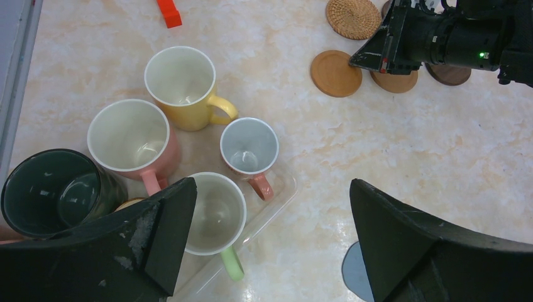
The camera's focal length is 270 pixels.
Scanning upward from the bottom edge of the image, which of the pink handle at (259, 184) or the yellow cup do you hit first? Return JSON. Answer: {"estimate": "the pink handle"}
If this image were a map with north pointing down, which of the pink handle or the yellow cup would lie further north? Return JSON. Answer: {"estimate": "the pink handle"}
